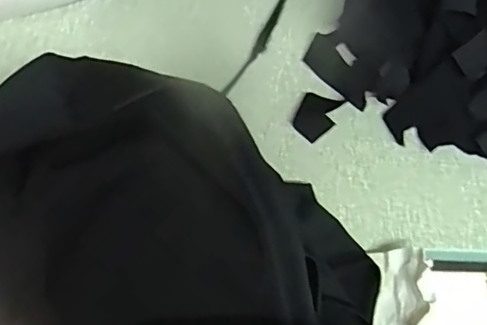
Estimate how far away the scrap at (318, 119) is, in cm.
52.4
